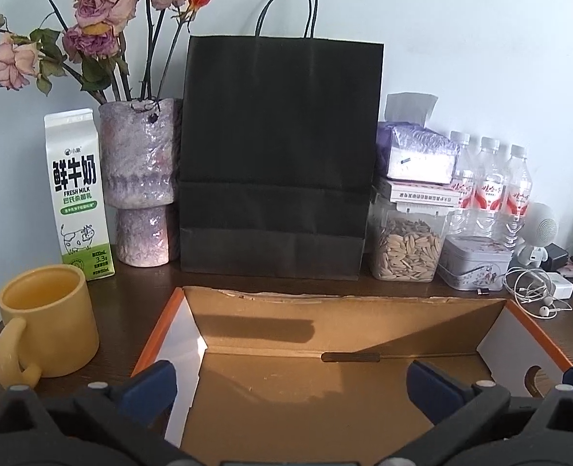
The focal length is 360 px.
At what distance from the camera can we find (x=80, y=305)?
11.40 inches

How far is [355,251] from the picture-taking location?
494mm

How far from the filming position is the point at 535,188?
58.1 cm

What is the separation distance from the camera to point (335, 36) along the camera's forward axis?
50.5 cm

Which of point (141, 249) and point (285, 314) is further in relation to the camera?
point (141, 249)

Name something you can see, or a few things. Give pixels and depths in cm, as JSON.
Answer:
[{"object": "tin", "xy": [473, 264], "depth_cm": 48.0}, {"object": "seed jar", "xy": [405, 245], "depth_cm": 48.9}, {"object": "milk carton", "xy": [77, 196], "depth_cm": 41.5}, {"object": "open cardboard box", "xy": [343, 323], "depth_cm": 32.6}, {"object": "yellow mug", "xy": [46, 318], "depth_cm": 25.4}, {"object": "black paper bag", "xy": [280, 157], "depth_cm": 46.3}]

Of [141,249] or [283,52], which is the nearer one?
[283,52]

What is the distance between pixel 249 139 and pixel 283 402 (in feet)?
1.048

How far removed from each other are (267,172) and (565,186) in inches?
23.72

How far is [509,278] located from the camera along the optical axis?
52.0cm

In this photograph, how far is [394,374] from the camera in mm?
315

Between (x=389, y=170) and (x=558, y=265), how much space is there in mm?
450

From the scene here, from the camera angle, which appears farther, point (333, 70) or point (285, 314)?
point (333, 70)

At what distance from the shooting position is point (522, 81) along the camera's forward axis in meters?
0.516

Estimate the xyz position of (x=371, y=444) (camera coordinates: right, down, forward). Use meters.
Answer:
(0.065, 0.159, 0.237)

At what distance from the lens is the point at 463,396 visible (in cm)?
9.1

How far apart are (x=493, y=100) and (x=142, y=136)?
1.850 feet

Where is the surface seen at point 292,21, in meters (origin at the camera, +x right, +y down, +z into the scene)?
(0.007, -0.327, 0.492)
